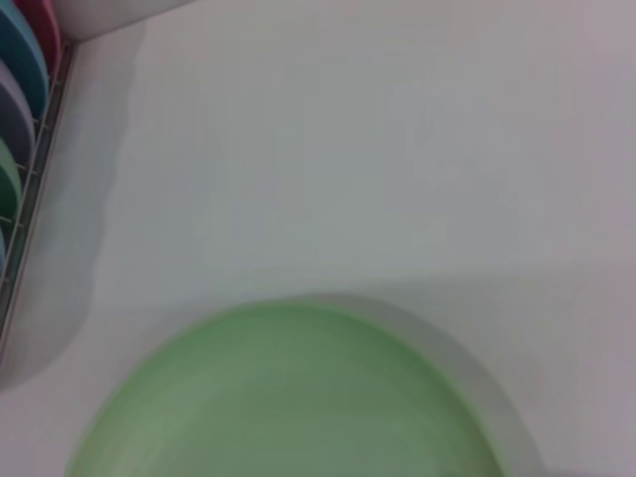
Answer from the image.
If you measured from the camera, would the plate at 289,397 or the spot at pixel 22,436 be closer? That's the plate at 289,397.
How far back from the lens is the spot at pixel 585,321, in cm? 21.2 centimetres from the camera.
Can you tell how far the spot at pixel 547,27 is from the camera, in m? Maybe 0.266 metres.
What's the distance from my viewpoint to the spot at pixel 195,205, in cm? The camera is 32.0 centimetres from the spot at pixel 195,205.
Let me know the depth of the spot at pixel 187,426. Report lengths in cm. That's 26.6 centimetres.
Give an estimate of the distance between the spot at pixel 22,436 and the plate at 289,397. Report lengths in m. It comes to 0.158 metres.
